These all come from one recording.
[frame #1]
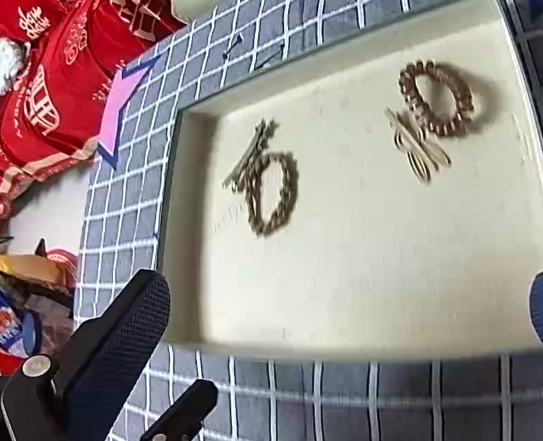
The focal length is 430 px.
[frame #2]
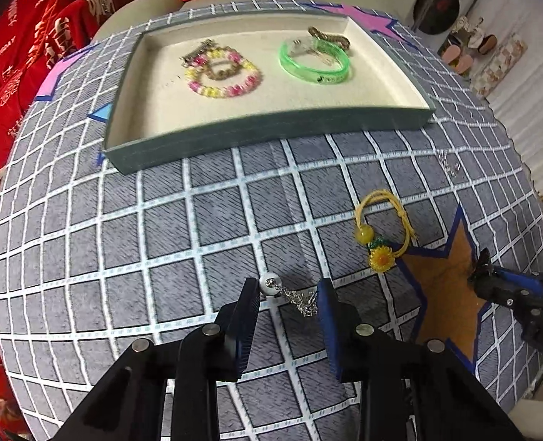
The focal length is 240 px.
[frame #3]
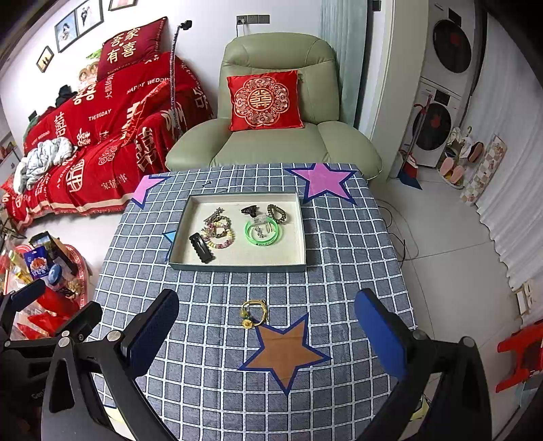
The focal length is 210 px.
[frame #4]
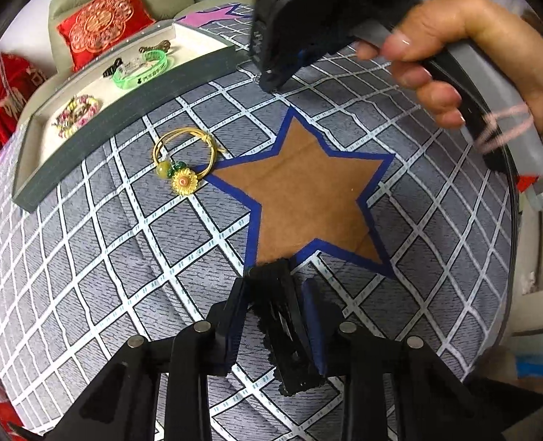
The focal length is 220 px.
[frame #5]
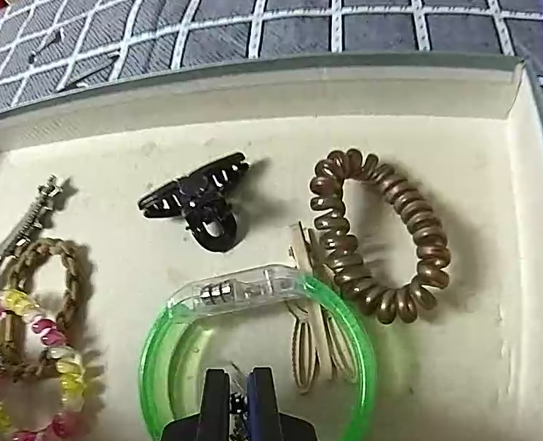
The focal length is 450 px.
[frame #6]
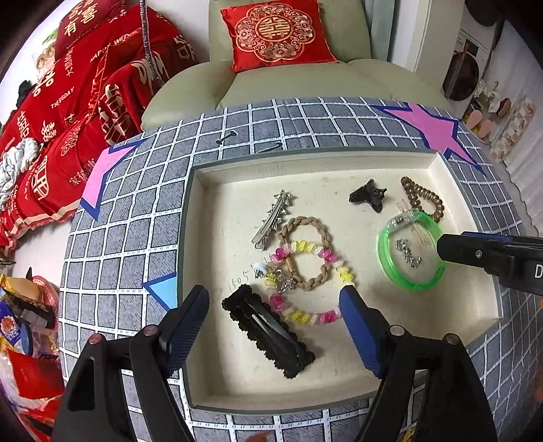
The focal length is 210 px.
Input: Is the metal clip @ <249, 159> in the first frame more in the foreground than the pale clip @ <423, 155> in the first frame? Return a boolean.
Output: False
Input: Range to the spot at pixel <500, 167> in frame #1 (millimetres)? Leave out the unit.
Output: 214
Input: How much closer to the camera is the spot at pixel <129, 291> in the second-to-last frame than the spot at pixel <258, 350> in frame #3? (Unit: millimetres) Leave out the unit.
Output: 168
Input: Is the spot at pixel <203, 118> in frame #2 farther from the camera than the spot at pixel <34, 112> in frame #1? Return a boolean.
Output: False
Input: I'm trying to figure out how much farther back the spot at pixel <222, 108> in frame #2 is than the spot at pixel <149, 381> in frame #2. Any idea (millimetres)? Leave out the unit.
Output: 134
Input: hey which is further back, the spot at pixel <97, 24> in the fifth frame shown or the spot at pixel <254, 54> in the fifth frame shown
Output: spot at pixel <97, 24> in the fifth frame shown
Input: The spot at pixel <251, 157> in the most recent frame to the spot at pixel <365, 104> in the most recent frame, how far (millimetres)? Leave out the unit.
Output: 245
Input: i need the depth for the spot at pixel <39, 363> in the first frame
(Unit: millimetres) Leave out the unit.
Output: 80
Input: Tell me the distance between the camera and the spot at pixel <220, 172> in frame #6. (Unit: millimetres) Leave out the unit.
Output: 198
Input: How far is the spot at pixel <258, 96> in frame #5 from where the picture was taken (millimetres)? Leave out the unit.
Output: 169
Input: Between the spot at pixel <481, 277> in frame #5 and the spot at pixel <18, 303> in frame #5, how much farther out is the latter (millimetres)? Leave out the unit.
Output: 22
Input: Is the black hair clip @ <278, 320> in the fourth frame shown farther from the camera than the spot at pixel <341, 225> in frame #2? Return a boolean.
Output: False
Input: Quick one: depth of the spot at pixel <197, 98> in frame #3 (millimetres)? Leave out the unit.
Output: 1307
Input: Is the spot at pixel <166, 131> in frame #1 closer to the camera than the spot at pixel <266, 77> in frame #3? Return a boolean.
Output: True
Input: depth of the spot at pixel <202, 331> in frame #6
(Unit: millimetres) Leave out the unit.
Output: 149
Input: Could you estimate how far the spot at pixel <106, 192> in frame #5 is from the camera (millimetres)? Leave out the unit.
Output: 188
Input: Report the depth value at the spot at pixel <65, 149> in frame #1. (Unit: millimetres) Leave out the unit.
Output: 1568
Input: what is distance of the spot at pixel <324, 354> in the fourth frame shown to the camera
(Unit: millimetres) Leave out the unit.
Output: 66
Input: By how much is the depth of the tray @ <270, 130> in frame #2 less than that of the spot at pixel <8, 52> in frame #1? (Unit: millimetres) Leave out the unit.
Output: 1496
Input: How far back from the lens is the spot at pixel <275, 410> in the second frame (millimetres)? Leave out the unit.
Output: 115
